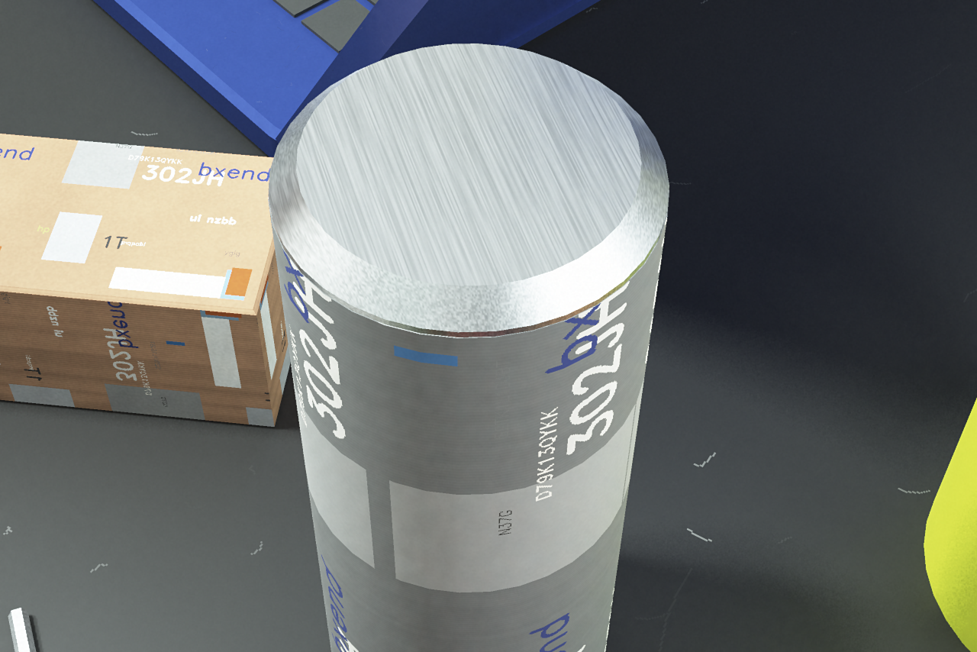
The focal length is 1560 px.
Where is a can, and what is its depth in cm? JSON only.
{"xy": [468, 343], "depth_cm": 19.2}
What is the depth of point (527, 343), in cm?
19.3
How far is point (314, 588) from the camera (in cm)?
31.5
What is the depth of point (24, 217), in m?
0.33
